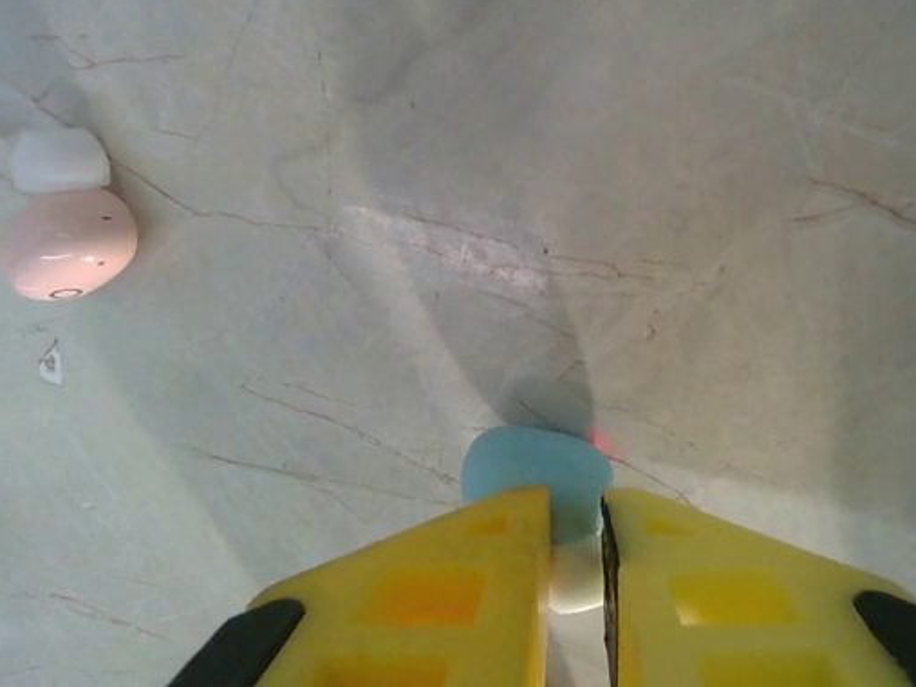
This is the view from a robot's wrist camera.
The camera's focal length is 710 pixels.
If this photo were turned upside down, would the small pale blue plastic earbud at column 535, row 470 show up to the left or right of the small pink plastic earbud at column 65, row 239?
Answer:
Left.
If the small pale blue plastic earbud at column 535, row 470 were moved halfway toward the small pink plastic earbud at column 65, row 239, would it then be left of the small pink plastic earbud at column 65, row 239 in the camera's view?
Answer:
No.
